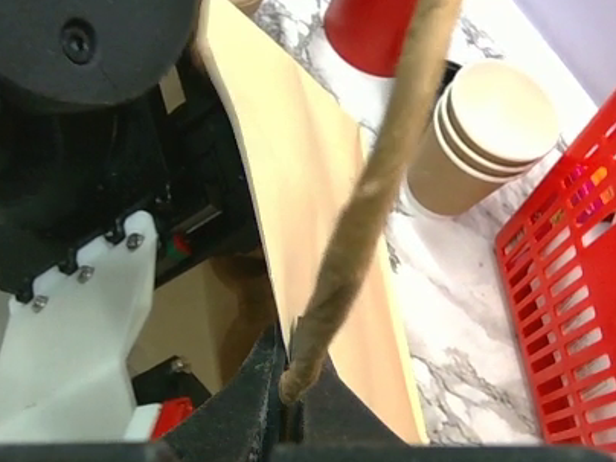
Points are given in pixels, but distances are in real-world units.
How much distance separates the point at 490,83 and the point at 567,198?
10.4cm

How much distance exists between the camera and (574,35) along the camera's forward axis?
0.655m

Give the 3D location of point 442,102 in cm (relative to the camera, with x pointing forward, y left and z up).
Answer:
(44.3, -9.9, 9.3)

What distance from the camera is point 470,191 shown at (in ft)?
1.531

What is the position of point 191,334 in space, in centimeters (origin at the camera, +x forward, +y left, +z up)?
(37.1, 7.2, -6.5)

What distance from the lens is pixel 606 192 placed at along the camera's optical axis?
0.386 metres

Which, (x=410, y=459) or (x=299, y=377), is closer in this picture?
(x=410, y=459)

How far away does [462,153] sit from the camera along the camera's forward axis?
16.96 inches

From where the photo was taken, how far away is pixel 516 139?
1.403ft

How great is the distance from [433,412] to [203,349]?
18.8 centimetres

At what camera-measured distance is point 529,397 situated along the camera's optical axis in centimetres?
47.0

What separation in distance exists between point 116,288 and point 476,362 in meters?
0.367

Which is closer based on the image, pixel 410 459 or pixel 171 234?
pixel 410 459

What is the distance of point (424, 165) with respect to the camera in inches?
18.97

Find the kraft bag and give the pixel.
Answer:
[314, 185]

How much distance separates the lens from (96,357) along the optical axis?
158mm

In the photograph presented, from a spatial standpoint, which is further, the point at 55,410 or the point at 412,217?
the point at 412,217

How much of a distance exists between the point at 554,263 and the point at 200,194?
12.98 inches
